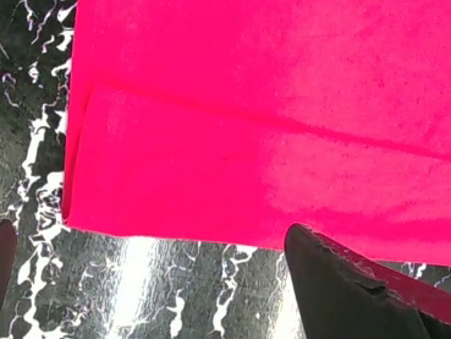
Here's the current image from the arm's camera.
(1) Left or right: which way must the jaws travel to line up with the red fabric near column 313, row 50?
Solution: Right.
